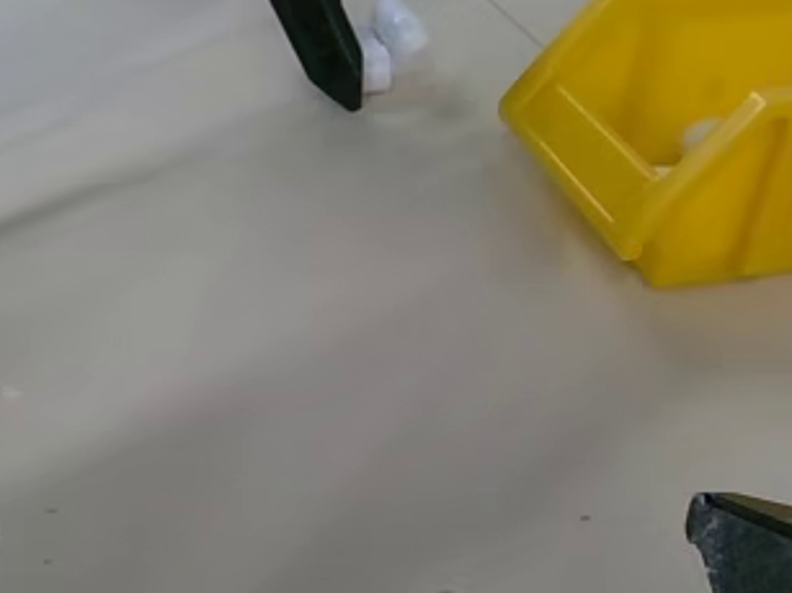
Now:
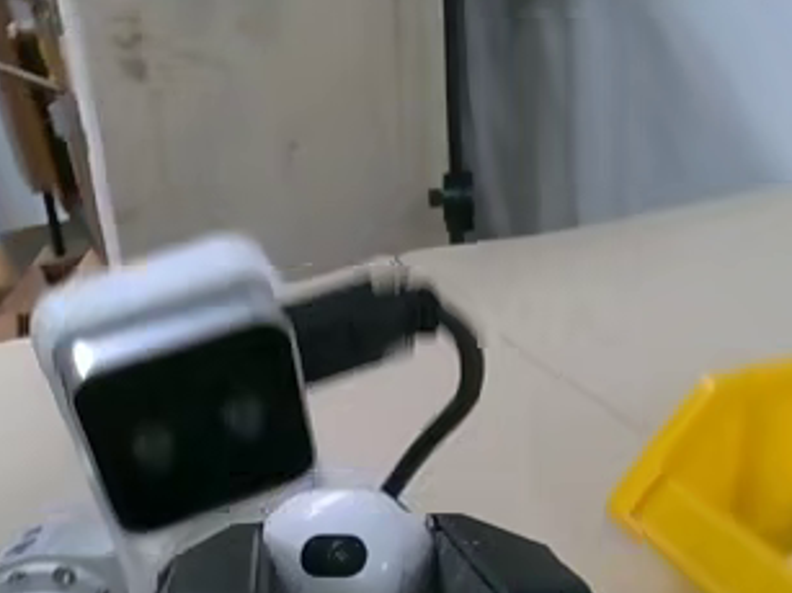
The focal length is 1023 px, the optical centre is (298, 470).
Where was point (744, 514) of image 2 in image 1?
[626, 133]
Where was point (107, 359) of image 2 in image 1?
out of view
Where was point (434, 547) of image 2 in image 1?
on the gripper
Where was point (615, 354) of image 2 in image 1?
out of view
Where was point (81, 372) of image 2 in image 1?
out of view
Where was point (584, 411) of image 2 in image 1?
[515, 42]
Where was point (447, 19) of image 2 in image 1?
out of view
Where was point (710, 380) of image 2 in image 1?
out of view
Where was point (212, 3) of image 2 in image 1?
out of view
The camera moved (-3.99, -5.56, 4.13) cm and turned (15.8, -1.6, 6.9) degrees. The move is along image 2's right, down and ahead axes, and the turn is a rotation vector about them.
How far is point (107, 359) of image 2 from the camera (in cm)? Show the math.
In image 1: out of view, so can't triangulate
Estimated depth ~ 17.6 cm
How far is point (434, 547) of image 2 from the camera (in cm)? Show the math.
In image 1: it moves with the camera, so can't triangulate
Estimated depth ~ 9.9 cm
